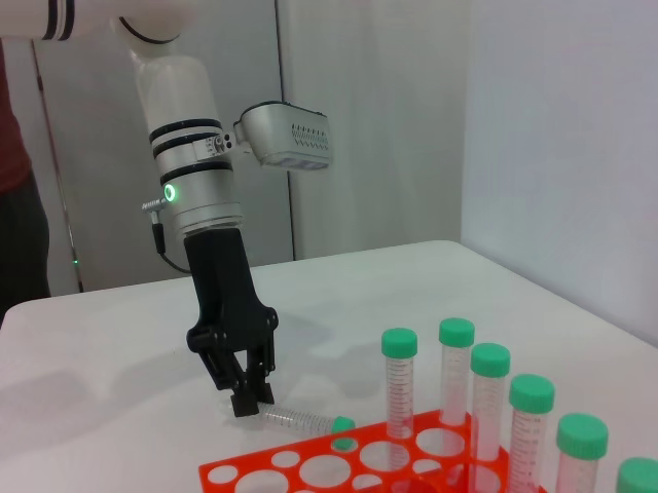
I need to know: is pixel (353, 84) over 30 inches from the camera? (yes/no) Yes.
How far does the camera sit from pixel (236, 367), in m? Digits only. 0.480
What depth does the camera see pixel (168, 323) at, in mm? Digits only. 683
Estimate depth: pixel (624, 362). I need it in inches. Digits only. 23.1
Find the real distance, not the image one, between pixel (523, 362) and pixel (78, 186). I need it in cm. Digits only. 186.8
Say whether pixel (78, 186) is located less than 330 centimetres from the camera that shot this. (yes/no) Yes.
